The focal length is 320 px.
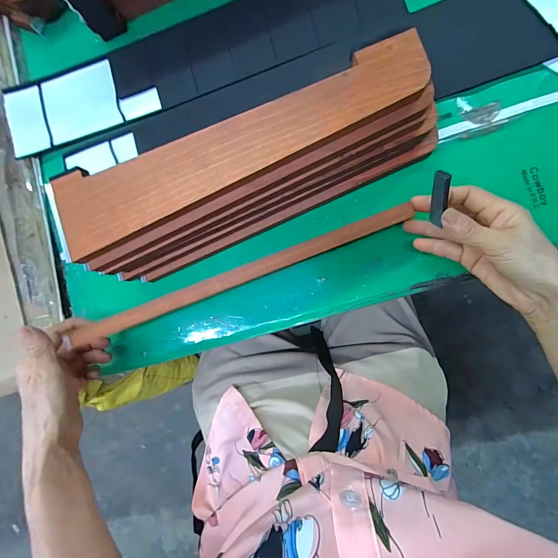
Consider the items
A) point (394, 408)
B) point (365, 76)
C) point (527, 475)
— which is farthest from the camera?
point (527, 475)

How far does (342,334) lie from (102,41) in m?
0.507

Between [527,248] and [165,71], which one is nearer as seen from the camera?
[527,248]

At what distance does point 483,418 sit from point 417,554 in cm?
97.5

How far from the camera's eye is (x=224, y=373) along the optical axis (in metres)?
0.470

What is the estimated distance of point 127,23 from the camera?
0.405 meters

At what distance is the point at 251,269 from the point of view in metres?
0.296

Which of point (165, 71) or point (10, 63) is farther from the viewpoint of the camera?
point (10, 63)

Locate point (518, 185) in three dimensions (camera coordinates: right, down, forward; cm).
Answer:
(24.9, -9.7, 33.2)

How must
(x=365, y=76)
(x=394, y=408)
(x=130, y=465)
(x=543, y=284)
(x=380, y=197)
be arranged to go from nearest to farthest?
(x=543, y=284) < (x=365, y=76) < (x=380, y=197) < (x=394, y=408) < (x=130, y=465)

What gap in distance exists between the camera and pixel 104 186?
290mm

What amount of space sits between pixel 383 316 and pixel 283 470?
9.75 inches

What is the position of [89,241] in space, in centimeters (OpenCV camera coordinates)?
(-17.4, -3.5, 29.3)

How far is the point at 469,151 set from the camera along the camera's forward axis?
1.121ft

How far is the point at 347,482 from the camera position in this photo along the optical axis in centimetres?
19.8

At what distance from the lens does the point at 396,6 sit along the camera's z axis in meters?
0.347

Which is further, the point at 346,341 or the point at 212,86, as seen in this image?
the point at 346,341

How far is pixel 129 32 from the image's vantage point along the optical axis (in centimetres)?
40.5

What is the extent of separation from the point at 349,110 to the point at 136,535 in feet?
4.373

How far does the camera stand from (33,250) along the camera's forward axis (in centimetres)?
40.3

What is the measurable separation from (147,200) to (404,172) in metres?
0.267

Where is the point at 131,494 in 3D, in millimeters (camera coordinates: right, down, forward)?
(-492, 719, 1062)

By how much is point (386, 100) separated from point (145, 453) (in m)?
1.208
